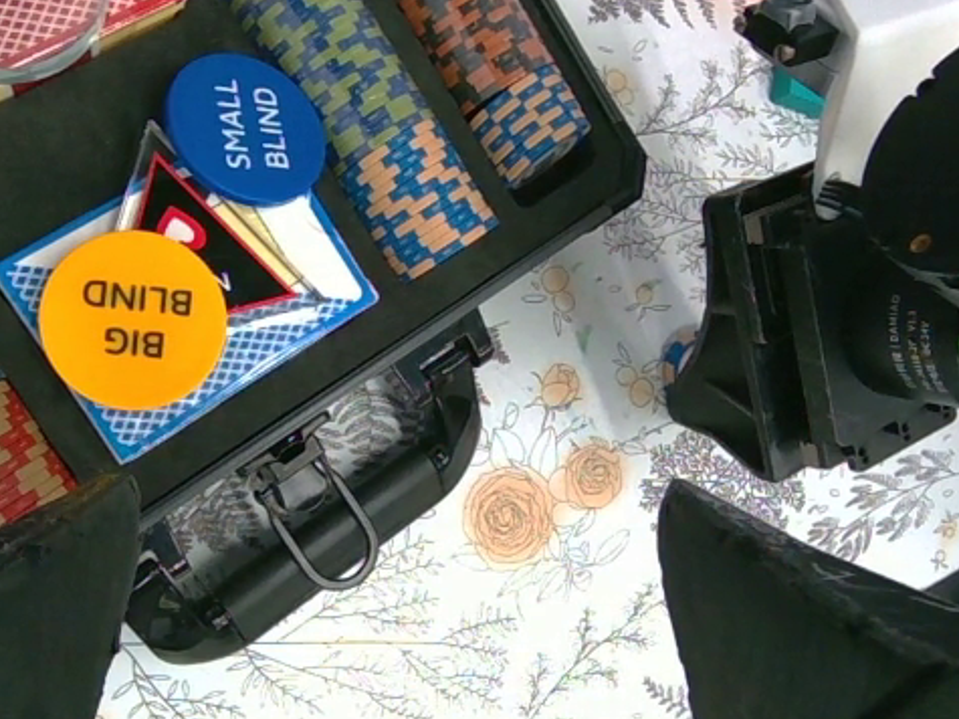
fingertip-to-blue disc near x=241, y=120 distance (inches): 6
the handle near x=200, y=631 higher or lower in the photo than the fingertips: lower
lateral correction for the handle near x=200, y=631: left
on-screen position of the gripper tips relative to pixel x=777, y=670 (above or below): above
